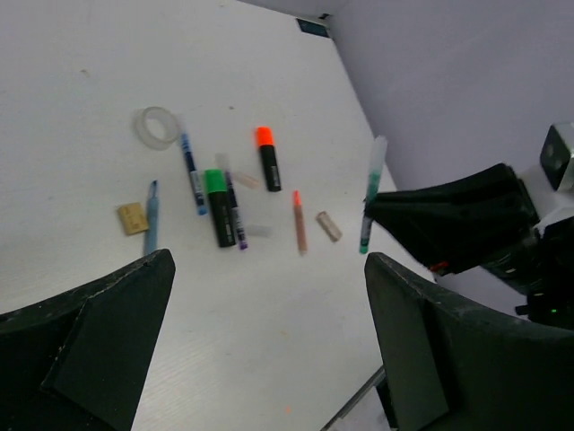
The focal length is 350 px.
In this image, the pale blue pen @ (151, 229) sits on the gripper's left.
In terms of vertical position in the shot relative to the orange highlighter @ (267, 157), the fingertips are further down.
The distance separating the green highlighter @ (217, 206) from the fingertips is 0.322 meters.
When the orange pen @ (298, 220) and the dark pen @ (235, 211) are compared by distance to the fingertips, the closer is the dark pen.
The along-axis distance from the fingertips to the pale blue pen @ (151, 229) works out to 0.161 meters.
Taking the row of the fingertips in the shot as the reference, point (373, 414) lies below it.
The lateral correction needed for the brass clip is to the left.
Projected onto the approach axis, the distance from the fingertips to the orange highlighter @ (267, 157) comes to 0.340 meters.
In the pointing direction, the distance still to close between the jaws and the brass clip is 0.161 meters.
